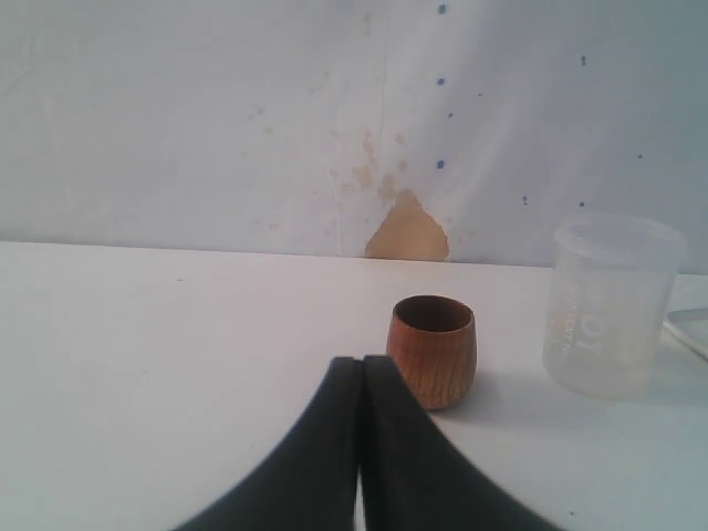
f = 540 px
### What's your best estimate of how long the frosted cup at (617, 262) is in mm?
163 mm.

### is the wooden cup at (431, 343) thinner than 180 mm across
Yes.

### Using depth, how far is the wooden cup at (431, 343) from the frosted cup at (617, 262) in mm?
164 mm.

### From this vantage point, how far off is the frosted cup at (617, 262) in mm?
440 mm.

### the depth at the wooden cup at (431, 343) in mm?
423 mm.

